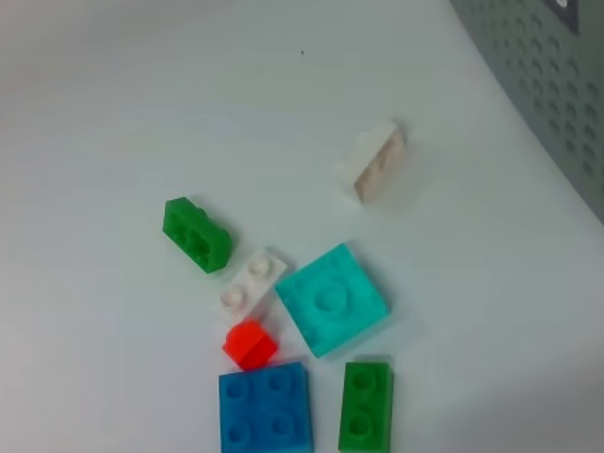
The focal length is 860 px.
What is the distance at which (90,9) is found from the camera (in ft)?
1.454

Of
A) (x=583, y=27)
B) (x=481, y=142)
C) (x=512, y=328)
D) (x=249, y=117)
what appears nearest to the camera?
(x=583, y=27)

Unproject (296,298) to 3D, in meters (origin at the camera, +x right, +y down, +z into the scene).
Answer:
(-0.002, 0.027, 0.319)

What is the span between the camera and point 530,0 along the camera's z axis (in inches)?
10.12

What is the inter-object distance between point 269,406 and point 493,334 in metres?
0.083

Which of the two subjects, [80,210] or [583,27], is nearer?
[583,27]

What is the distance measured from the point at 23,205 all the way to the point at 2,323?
5.8 cm

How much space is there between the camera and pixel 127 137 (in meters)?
0.394

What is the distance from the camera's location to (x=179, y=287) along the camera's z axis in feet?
1.141

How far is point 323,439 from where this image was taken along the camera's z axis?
0.301 meters

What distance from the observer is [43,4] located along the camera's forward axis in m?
0.455

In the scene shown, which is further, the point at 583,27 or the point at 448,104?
the point at 448,104

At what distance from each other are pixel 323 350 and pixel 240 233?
69mm

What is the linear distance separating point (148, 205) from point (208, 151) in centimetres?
3.5

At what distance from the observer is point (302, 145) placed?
36.4cm

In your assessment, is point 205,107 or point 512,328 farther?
point 205,107

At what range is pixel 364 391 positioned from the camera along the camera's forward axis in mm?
292

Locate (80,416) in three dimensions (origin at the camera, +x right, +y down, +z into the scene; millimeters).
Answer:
(-85, 73, 332)

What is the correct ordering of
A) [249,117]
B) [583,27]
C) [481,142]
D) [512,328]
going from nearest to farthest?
[583,27]
[512,328]
[481,142]
[249,117]

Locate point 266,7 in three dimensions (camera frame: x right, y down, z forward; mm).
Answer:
(-17, -104, 408)

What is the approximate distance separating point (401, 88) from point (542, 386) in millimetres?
140

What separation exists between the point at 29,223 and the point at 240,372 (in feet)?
0.447

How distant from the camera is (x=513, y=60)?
299 mm
